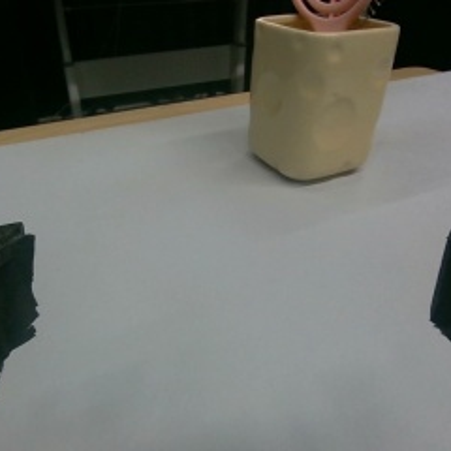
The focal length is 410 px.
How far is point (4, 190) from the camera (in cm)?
32.1
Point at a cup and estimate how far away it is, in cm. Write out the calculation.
Pixel: (318, 70)
Endpoints: (316, 177), (326, 32)
Size in the image = sqrt((326 - 316)^2 + (177 - 32)^2) = 145 px
Real size: about 10.3 cm
Depth = focal length * real size / size in the image = 410 * 10.3 / 145 = 29.1 cm
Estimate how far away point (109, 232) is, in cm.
27.4
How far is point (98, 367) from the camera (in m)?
0.187
